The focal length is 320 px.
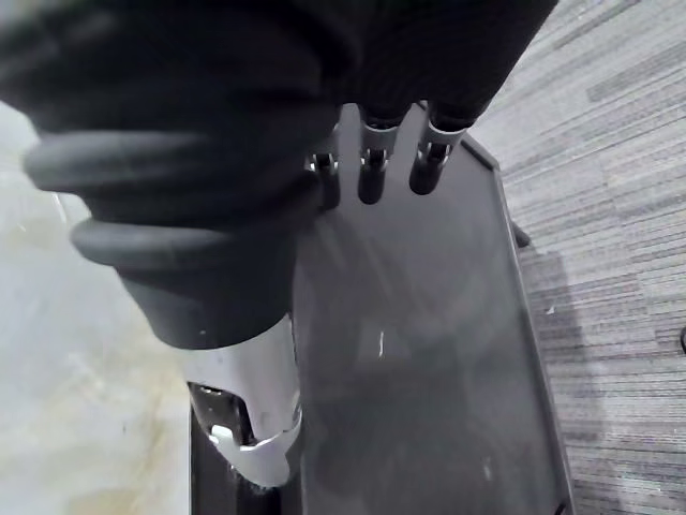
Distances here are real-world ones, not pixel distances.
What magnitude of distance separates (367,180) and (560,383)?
1.982 ft

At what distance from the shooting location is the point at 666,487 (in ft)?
1.459

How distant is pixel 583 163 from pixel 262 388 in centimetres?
69.8

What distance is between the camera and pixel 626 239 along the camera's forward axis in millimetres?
512

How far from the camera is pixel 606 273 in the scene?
0.528 m

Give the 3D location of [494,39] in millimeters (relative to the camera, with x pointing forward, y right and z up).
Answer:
(60, 30, 43)

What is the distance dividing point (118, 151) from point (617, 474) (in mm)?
728

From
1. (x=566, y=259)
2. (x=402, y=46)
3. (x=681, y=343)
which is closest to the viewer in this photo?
(x=402, y=46)

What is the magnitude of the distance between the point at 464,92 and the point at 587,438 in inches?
26.37

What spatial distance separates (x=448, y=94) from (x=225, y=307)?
6.9cm

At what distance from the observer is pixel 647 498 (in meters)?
0.458

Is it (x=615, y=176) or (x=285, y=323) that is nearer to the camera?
(x=285, y=323)

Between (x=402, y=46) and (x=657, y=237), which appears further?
(x=657, y=237)

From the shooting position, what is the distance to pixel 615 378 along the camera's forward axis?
506 mm

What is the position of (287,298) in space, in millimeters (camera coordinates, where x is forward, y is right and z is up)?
(64, -9, -6)

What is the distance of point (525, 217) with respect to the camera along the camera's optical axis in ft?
2.036

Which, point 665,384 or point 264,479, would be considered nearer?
point 264,479

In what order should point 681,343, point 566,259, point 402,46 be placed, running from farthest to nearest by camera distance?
1. point 566,259
2. point 681,343
3. point 402,46

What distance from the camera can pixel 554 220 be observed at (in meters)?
0.586

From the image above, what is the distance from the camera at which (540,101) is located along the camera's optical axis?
61.3 cm

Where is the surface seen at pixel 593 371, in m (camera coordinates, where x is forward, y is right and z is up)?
(0.529, 0.426, -0.169)

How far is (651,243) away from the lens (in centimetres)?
48.8

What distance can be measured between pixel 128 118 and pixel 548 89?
778mm
